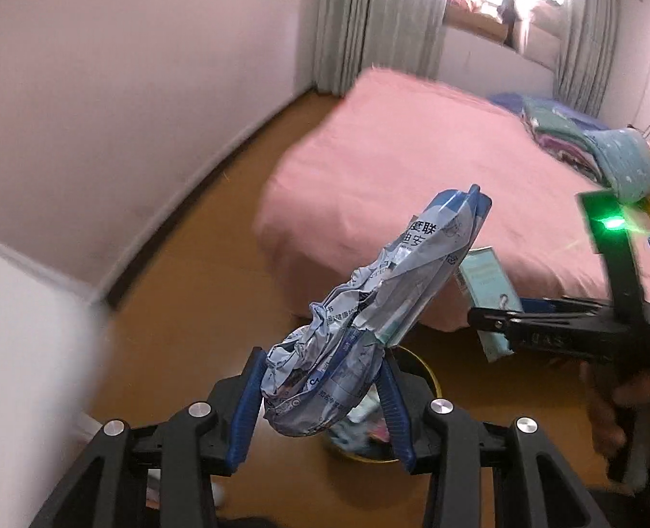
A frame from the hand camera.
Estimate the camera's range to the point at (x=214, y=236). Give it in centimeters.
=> About 108.2 cm
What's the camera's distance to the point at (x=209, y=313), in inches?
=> About 33.6 in
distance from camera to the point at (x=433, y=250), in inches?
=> About 4.2 in
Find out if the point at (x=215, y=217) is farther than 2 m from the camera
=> No
